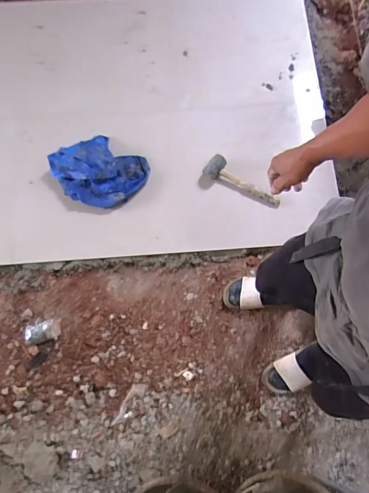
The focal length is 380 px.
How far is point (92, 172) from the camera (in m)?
1.358
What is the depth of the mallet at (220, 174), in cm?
138.2
